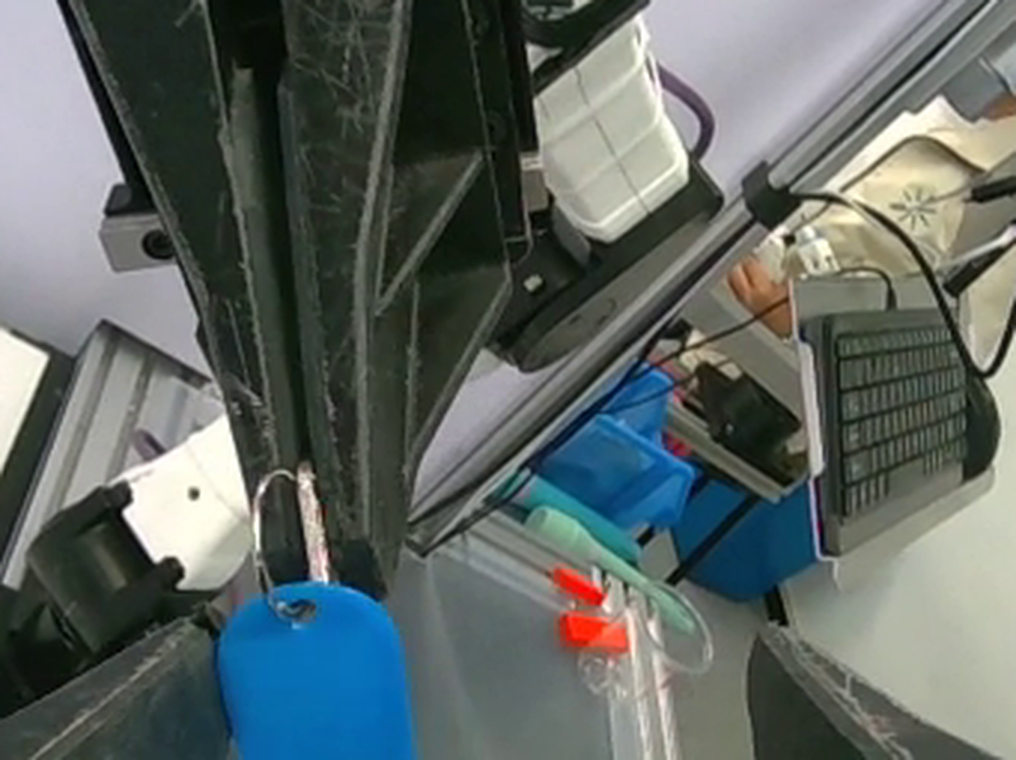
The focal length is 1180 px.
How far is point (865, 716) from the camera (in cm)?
10.7
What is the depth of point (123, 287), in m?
0.841
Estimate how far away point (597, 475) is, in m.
1.209
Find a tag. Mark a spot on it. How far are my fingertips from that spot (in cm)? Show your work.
Where the fingertips would meet: at (484, 646), depth: about 14.9 cm
Tag: at (308, 660), depth: about 14.5 cm
Ahead = object depth - fingertip depth = 14.5 - 14.9 = -0.4 cm
Right of the fingertips: about -2.2 cm
Down from the fingertips: about 0.1 cm
Distance = sqrt(ahead^2 + right^2 + down^2) = sqrt((-0.4)^2 + (-2.2)^2 + 0.1^2) = 2.2 cm
